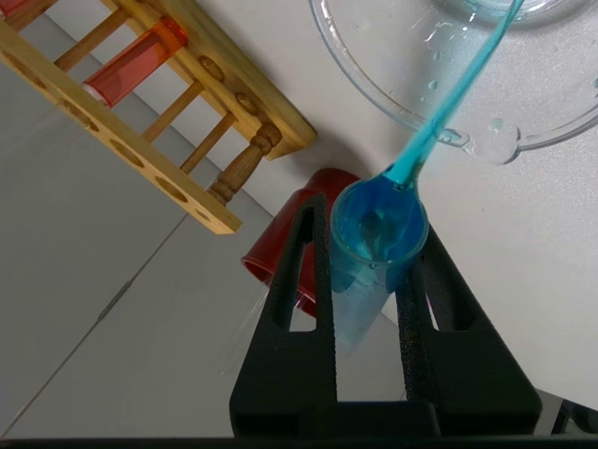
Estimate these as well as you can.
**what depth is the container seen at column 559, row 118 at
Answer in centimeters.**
Roughly 10.7cm.

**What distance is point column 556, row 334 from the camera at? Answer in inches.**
That's 11.7in.

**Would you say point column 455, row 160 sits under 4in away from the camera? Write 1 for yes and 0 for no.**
0

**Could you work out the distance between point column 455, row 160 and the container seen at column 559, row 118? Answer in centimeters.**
9.8cm

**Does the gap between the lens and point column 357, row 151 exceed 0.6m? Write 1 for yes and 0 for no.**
0

